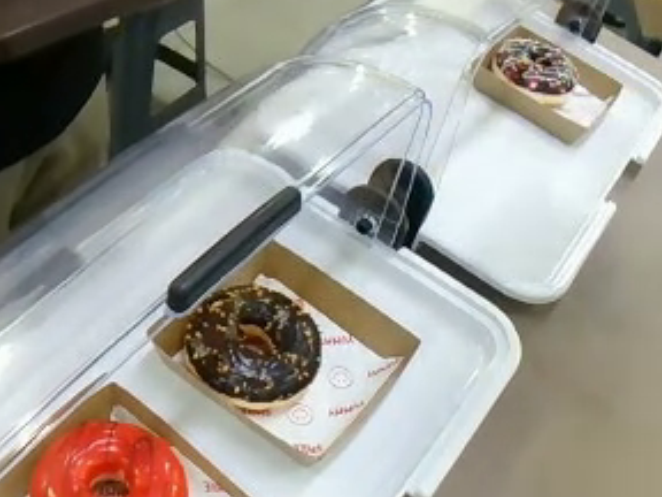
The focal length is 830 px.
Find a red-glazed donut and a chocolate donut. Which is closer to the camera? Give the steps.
Red-glazed donut: at (109, 486), depth ≈ 50.0 cm
Chocolate donut: at (253, 343), depth ≈ 59.1 cm
Depths: 50.0 < 59.1
Closer to the camera: red-glazed donut
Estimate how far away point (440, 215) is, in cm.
80.1
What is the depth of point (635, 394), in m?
0.78
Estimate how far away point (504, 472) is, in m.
0.65
